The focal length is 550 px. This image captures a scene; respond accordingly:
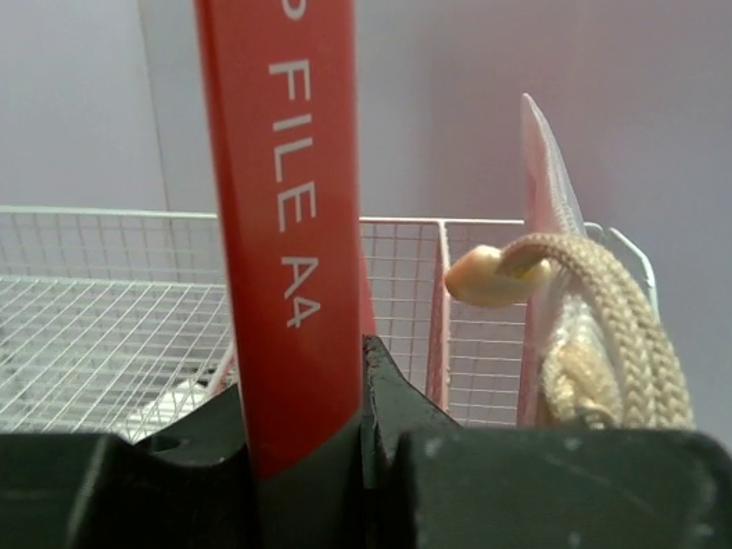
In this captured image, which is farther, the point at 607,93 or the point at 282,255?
the point at 607,93

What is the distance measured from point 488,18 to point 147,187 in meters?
0.373

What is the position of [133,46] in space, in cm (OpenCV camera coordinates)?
(-21.4, -21.0, 49.7)

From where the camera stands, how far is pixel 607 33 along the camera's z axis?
29.3cm

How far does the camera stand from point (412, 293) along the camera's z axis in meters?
0.361

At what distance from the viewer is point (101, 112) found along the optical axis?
485 mm

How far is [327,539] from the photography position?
8.2 cm

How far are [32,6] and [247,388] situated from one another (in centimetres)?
48.2

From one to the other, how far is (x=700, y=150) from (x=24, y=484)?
1.089 feet

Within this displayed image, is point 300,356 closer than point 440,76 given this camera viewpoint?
Yes

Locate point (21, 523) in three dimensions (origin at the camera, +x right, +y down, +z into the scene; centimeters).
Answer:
(-2.0, 1.4, 3.0)

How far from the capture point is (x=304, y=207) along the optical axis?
0.064 metres

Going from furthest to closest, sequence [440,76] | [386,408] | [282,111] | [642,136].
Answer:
[440,76], [642,136], [386,408], [282,111]

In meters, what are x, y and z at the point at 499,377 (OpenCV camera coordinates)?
(0.093, 0.072, 0.379)

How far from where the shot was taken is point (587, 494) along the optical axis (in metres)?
0.032

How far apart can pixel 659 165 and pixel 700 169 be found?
2.0 centimetres

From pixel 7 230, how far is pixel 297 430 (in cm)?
35.5

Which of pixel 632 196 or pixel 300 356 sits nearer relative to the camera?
pixel 300 356

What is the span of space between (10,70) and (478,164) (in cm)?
36.4

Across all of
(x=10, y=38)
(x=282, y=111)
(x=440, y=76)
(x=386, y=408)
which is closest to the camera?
(x=282, y=111)

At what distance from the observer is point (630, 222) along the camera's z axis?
0.321 m

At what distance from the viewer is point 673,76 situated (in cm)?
28.3

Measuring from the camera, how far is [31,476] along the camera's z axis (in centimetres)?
3.2
